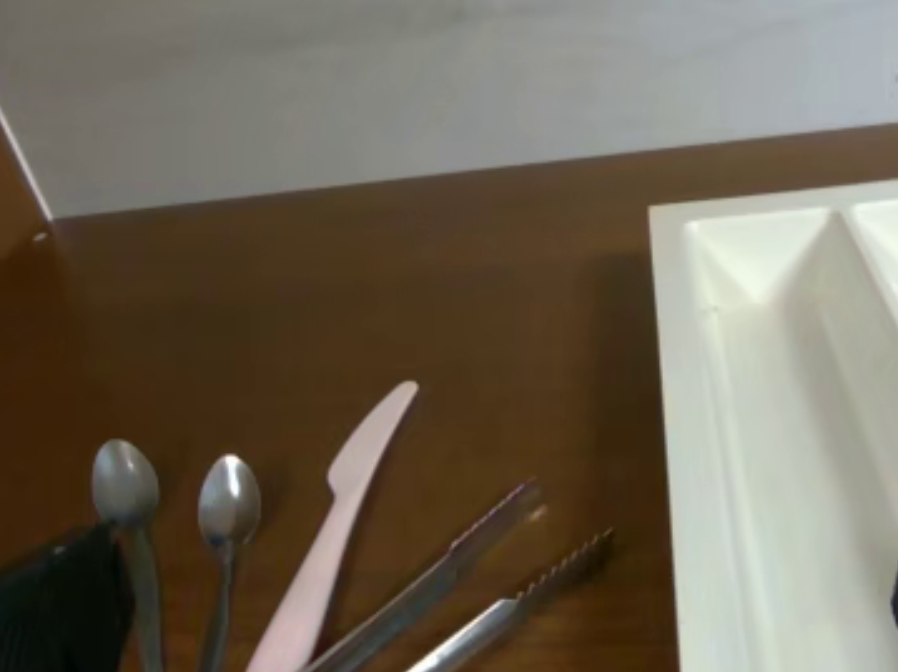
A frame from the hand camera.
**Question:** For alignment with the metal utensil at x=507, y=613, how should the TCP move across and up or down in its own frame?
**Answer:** 0.2 inches left; 6.2 inches down

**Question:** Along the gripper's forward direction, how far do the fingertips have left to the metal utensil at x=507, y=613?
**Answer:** 5.1 inches

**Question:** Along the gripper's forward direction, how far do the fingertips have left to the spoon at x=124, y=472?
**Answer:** 8.5 inches

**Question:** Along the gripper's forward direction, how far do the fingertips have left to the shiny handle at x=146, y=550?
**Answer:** 7.3 inches

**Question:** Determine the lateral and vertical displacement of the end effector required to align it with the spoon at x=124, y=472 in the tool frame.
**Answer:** 7.0 inches left; 6.6 inches down

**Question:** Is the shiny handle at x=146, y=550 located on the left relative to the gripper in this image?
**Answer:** yes

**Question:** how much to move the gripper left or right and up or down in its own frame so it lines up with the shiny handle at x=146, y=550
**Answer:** 6.2 inches left; 7.2 inches down

